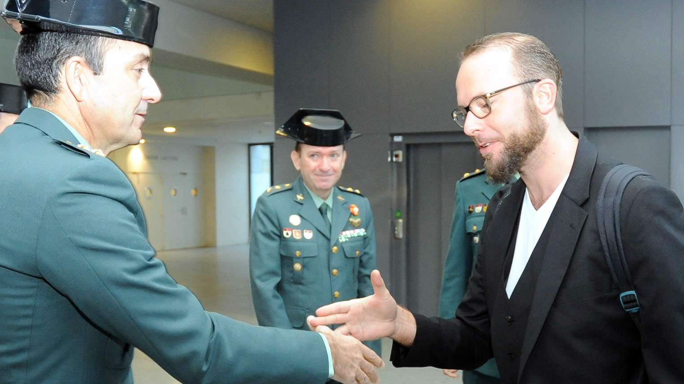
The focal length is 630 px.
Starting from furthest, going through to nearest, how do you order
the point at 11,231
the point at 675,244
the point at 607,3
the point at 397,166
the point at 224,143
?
the point at 224,143
the point at 397,166
the point at 607,3
the point at 675,244
the point at 11,231

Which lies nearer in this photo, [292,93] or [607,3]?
[607,3]

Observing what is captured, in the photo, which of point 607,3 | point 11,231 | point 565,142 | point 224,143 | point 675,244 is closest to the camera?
point 11,231

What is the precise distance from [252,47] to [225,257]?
5.90 metres

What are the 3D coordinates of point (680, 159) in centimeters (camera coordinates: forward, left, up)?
(550, -294, 28)

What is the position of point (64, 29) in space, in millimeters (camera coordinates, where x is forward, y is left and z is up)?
(1327, 593, 347)

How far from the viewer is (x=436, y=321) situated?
1915mm

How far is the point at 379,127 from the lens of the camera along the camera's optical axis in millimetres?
6586

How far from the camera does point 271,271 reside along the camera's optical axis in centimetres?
307

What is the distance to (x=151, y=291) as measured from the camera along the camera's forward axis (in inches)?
46.1

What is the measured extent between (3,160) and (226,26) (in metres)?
8.70

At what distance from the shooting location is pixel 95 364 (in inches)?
47.5

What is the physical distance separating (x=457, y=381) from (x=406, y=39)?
341 cm

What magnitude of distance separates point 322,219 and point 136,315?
2150 millimetres

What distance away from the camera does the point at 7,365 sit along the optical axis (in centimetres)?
113

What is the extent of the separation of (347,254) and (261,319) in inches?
22.2

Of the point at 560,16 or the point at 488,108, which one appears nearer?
the point at 488,108

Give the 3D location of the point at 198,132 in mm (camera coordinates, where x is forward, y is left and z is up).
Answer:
(15004, 3443, 1421)

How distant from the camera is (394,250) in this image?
6.64 metres

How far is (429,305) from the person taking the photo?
670 cm

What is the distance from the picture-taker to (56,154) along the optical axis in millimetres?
1180

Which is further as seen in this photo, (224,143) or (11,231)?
(224,143)

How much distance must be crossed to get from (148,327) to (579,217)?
1.01 meters
